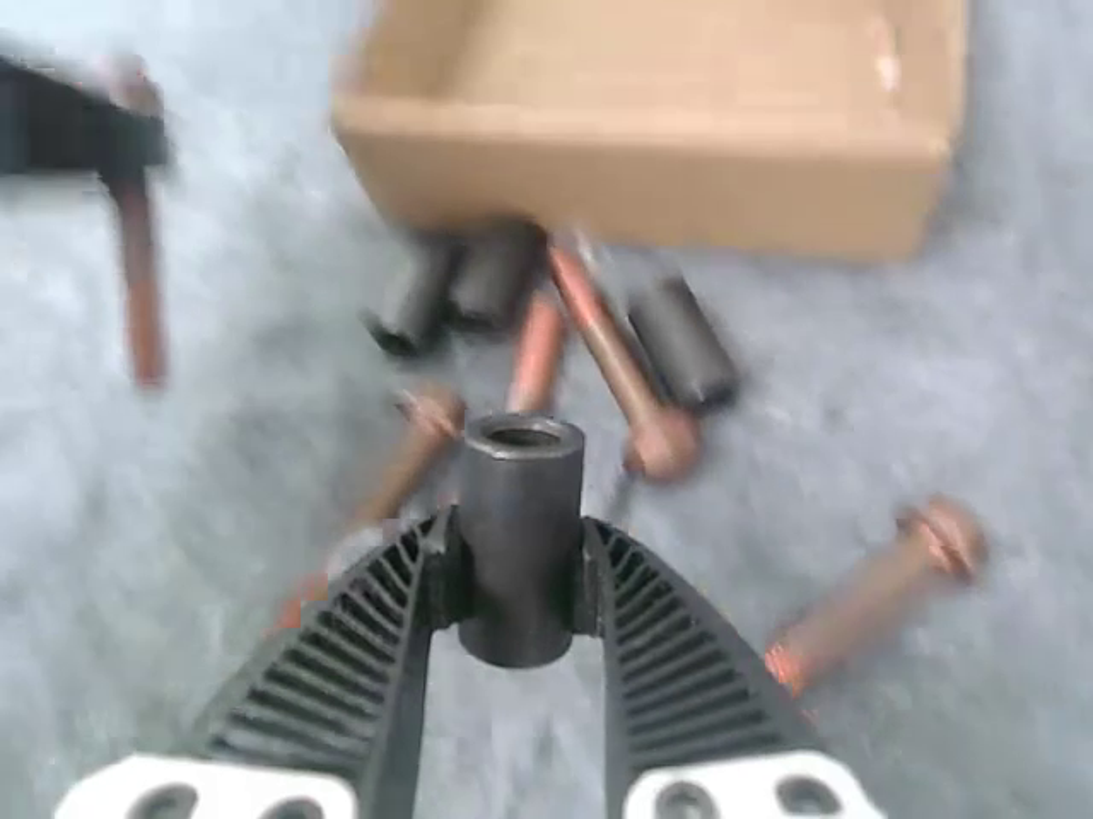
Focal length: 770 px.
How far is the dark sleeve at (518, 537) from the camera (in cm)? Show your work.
True span ≈ 3.9 cm
Edges: (513, 668), (523, 415)
Span in pixels = sqrt((523 - 513)^2 + (668 - 415)^2) = 253 px
Depth = focal length * true span / span in pixels = 770 * 3.9 / 253 = 11.9 cm
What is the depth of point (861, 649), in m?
0.164
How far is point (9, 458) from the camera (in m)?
0.224
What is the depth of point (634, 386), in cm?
19.5
